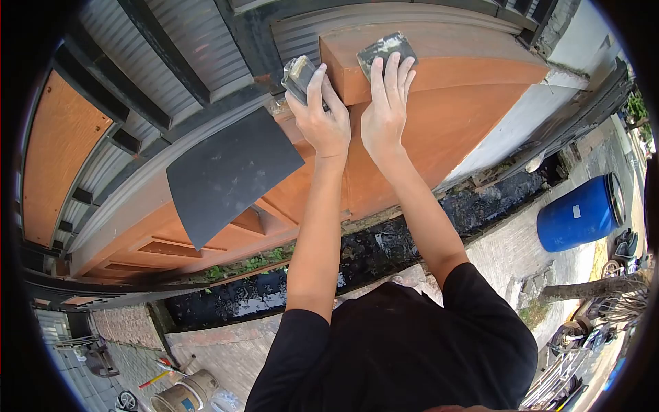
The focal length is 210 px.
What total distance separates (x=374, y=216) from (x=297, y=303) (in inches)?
52.19

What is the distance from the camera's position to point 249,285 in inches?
66.45

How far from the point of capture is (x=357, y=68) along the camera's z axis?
242mm

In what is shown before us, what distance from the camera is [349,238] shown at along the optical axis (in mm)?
1774

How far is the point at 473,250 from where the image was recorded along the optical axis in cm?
135.8

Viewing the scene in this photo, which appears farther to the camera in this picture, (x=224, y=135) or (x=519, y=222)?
(x=519, y=222)

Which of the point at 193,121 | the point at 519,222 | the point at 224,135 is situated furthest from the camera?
the point at 519,222

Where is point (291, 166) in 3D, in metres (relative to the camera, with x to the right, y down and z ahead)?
(-0.082, -0.069, 0.361)

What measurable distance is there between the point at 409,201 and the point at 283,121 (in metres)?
0.278

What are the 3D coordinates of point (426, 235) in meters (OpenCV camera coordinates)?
(0.164, 0.053, 0.368)

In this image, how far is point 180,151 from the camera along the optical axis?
36.5cm

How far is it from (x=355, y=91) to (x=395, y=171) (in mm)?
149

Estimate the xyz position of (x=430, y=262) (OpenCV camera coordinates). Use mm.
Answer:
(180, 109, 375)

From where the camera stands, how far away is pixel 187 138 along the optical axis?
0.340m

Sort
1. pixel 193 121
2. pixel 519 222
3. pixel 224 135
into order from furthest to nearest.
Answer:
pixel 519 222, pixel 224 135, pixel 193 121

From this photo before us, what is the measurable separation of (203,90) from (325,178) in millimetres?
267

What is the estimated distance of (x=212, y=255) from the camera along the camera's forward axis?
1064 millimetres

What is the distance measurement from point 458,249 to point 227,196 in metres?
0.445

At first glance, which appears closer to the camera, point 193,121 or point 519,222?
point 193,121

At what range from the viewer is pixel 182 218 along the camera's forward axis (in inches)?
13.61

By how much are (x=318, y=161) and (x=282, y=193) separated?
32.3 cm

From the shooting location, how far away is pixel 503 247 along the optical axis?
1310mm
